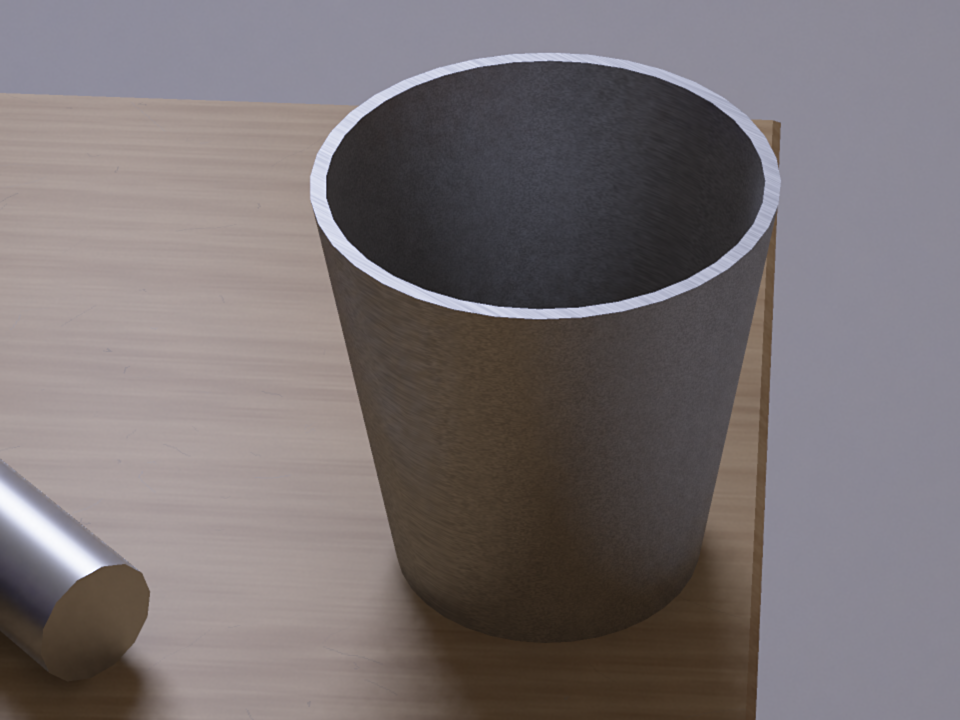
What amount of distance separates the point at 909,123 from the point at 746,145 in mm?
1821

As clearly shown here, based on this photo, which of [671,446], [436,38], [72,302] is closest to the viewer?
[671,446]

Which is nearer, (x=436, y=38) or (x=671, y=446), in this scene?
(x=671, y=446)

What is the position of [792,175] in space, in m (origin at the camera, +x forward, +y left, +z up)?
(2.445, -0.217, 0.128)

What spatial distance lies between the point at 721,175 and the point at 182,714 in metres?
0.152

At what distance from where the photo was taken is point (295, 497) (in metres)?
0.753

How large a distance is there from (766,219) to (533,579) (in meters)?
0.088

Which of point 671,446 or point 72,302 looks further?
point 72,302

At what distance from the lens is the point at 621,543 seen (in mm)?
697

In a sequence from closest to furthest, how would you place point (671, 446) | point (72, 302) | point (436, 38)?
point (671, 446), point (72, 302), point (436, 38)

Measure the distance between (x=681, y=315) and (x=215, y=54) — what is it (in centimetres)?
195.2

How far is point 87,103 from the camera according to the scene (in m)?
0.877

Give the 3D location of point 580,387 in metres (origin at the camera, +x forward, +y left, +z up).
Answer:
(0.661, -0.019, -0.005)

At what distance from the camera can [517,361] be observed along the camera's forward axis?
2.153ft

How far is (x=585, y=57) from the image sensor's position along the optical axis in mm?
718

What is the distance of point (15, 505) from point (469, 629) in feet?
0.313

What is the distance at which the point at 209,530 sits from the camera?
744mm

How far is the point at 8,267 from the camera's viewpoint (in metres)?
0.822

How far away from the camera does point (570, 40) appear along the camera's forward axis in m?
2.590

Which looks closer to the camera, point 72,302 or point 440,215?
point 440,215

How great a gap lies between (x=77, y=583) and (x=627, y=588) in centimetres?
11.0

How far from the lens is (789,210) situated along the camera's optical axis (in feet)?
7.912

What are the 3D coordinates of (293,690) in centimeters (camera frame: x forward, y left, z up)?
(70.4, 3.7, -6.6)
